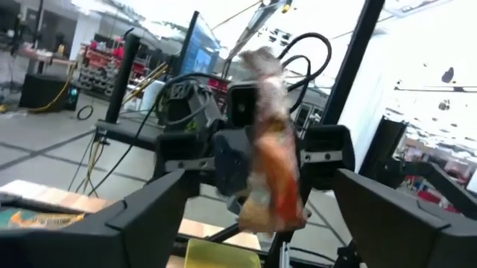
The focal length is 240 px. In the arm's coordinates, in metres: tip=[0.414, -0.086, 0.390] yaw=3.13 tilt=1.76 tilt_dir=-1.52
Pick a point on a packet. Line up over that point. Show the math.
Packet: pixel (270, 149)
Where the gripper would land: (262, 178)
Offset right in the image ≈ 0.000 m
Offset up in the image ≈ 0.005 m
Image right, in the arm's axes = (cos(yaw), sin(yaw)) = (cos(3.13), sin(3.13)) = (-1.000, 0.012)
Image up, in the arm's axes = (-sin(yaw), cos(yaw)) = (-0.012, -1.000)
Move = offset right * image right + offset up * image up = 0.000 * (-1.000, 0.012) + 0.005 * (-0.012, -1.000) = (0.000, -0.005) m
Goal = tip + move = (0.414, -0.086) + (0.000, -0.005) = (0.414, -0.091) m
Distance to move = sqrt(0.000^2 + (-0.005)^2) = 0.005 m
Already lined up (within 0.02 m)? 0.005 < 0.02, so yes
